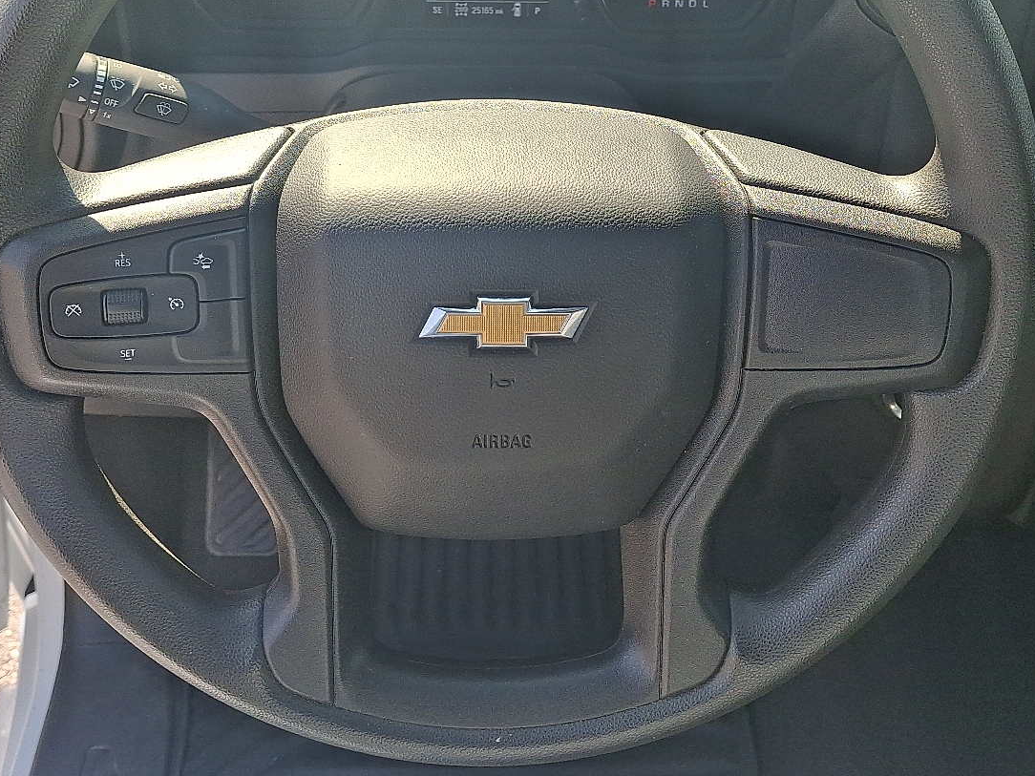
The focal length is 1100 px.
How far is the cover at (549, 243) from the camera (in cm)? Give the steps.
Endpoints: (277, 321), (723, 321)
Real span ≈ 16.8 cm
Apparent span = 723 - 277 = 446 px
Depth = focal length × real span / apparent span = 1100 × 16.8 / 446 = 41.4 cm
